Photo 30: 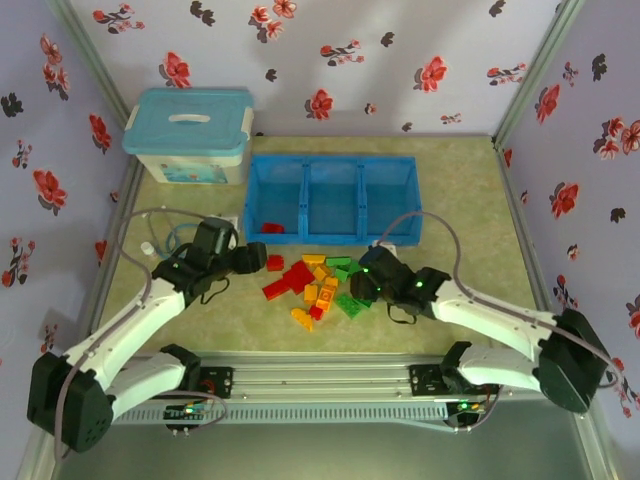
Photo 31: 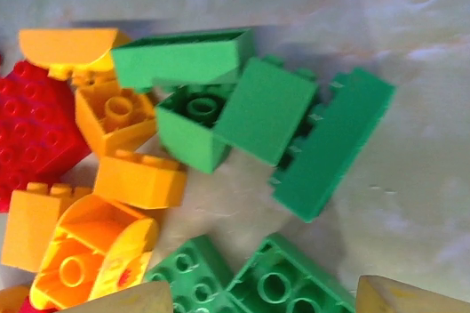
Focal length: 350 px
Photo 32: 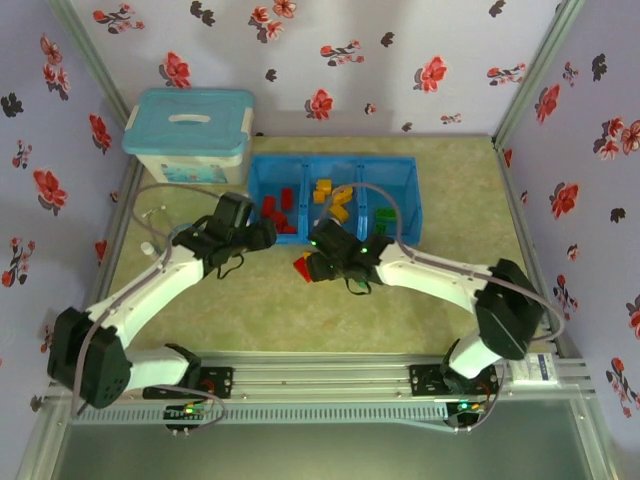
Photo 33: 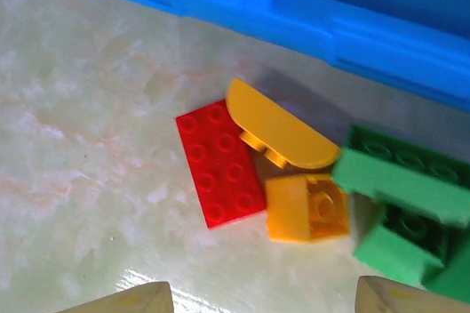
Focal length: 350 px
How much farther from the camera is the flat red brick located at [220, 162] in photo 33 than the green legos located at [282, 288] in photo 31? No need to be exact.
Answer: 0.03 meters
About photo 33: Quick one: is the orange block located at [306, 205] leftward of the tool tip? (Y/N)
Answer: N
